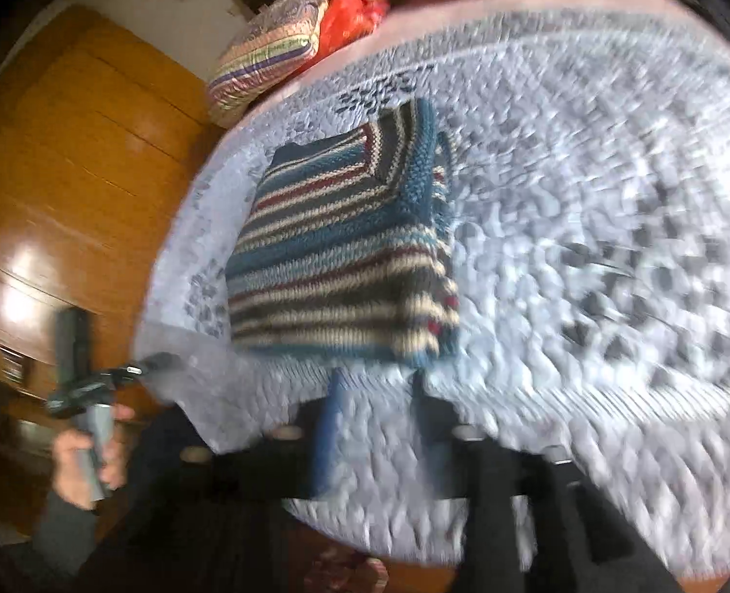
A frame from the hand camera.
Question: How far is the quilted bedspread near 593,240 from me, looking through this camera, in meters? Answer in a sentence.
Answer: The camera is separated from the quilted bedspread near 593,240 by 0.169 meters.

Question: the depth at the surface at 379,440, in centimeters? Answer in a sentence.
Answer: Relative to the camera, the surface at 379,440 sits at a depth of 21.1 centimeters.

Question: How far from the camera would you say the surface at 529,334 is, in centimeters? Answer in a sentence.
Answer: In camera coordinates, the surface at 529,334 has a depth of 18.2 centimeters.

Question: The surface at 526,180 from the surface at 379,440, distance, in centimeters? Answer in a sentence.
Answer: The direct distance between the surface at 526,180 and the surface at 379,440 works out to 24.5 centimeters.

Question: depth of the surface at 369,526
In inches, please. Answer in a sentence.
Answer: From the lens, the surface at 369,526 is about 7.2 inches away.

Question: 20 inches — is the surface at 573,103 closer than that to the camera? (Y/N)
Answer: Y

